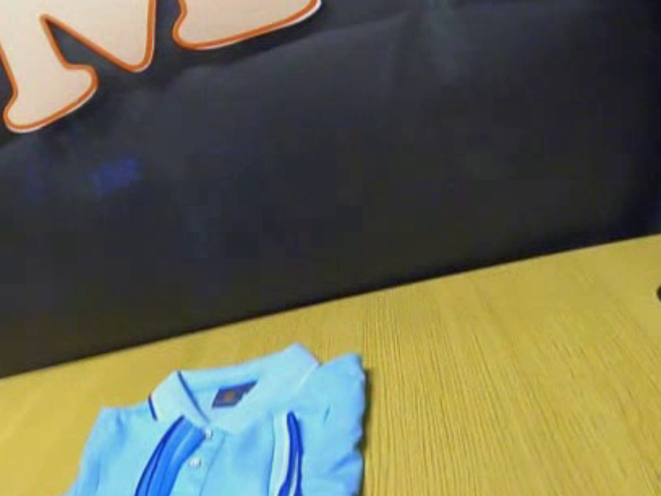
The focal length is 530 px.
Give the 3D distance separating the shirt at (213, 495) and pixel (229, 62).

17.1 inches

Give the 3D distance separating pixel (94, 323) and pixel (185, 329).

4.5 inches

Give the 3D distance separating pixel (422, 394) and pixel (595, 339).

6.1 inches

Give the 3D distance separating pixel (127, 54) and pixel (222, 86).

4.2 inches

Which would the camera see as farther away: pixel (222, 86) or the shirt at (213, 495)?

pixel (222, 86)

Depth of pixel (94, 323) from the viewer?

22.4 inches

